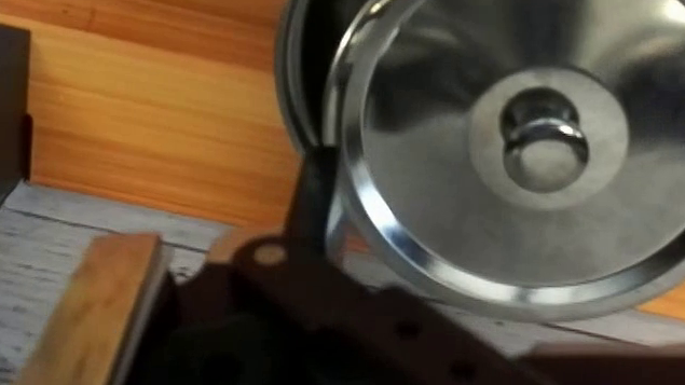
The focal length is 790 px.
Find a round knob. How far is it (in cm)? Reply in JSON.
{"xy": [539, 122], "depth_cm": 15.2}
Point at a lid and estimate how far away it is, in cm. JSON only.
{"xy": [553, 81], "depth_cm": 15.5}
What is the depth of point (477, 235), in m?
0.169
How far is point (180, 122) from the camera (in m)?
0.212
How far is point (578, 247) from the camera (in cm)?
17.0
